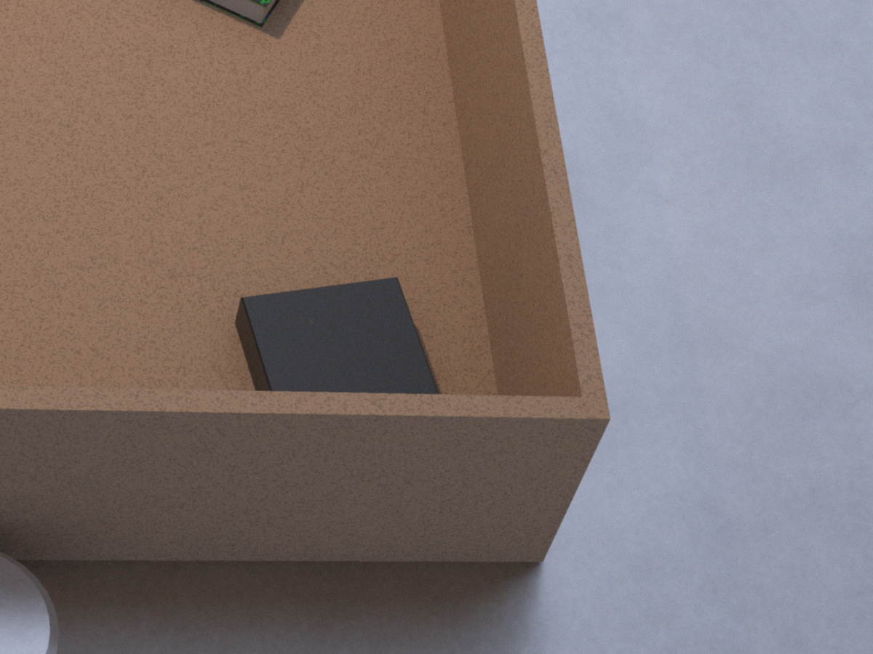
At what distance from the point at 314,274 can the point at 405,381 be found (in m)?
0.09

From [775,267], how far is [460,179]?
0.543 ft

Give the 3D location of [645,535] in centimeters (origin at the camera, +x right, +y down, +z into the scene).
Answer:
(9.7, 9.6, 117.1)

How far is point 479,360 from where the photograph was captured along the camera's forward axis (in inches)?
47.47

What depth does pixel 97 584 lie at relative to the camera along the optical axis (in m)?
1.10

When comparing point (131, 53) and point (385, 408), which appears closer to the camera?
point (385, 408)

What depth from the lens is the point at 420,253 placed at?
4.054 feet

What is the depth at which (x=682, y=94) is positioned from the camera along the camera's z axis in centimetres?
133.6

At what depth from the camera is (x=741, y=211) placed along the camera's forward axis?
1.30 metres

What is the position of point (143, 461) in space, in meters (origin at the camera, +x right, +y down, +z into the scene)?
(-0.120, 0.055, 1.043)

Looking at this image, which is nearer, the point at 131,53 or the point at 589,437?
the point at 589,437

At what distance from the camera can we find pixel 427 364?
1.17m

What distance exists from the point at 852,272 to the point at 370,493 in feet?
1.08

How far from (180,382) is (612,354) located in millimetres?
212

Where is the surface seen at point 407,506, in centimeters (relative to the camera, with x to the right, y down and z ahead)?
(-1.3, 7.8, 109.7)

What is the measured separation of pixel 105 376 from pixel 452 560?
7.07 inches

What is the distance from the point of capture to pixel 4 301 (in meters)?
1.17

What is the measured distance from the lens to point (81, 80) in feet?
4.12

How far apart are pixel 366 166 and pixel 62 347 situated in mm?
190

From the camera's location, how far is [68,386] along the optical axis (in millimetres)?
1151

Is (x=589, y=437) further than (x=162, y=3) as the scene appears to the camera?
No
